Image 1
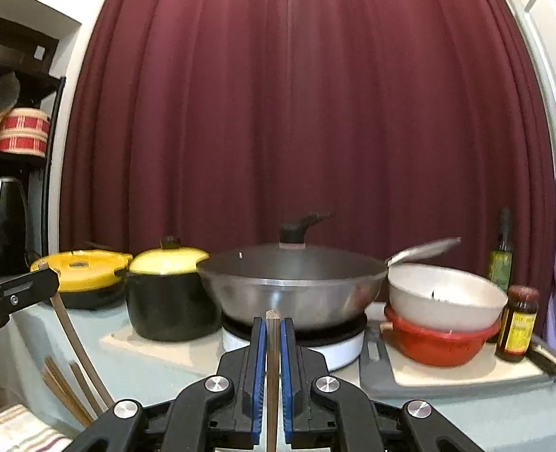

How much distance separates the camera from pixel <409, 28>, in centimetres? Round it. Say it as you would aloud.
seventy-one centimetres
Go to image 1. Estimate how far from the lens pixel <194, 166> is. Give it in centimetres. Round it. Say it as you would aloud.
ninety-four centimetres
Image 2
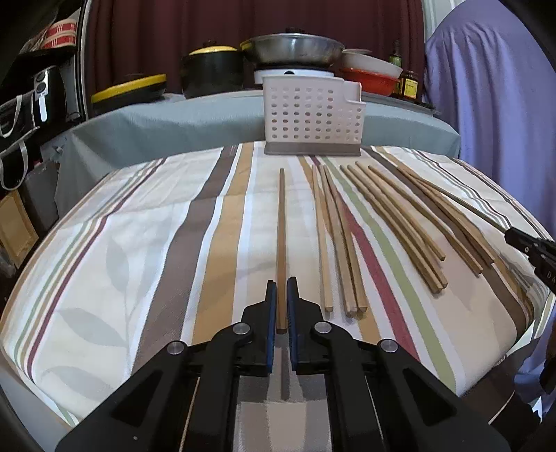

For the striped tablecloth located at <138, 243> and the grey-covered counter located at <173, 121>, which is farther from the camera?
the grey-covered counter
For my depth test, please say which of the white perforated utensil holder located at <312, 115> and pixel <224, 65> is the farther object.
pixel <224, 65>
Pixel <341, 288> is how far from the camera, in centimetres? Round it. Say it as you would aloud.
fourteen centimetres
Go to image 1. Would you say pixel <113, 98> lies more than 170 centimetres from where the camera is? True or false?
false
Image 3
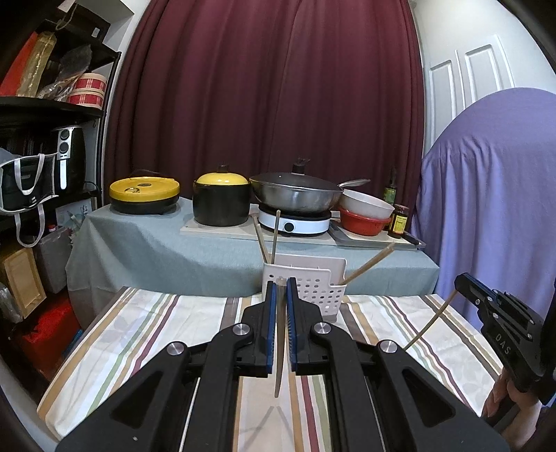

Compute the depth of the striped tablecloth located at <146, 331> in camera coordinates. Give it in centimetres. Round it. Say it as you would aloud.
thirty-five centimetres
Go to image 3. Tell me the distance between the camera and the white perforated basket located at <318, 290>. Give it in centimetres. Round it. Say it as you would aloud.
forty-three centimetres
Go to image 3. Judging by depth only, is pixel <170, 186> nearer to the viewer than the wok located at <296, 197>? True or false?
false
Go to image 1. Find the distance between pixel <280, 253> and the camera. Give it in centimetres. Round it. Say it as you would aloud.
forty-six centimetres
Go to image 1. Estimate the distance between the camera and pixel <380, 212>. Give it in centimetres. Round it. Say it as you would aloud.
eighty centimetres
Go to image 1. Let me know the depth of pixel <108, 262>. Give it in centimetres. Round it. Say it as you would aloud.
seventy-two centimetres
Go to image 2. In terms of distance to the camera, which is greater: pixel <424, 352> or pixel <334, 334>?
pixel <424, 352>
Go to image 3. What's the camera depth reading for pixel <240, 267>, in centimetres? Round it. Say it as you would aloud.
fifty-nine centimetres
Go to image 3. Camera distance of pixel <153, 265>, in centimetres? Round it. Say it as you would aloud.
fifty-eight centimetres
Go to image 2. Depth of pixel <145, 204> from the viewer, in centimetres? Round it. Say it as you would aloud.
twenty-four centimetres
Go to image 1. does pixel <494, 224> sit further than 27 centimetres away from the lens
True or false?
true
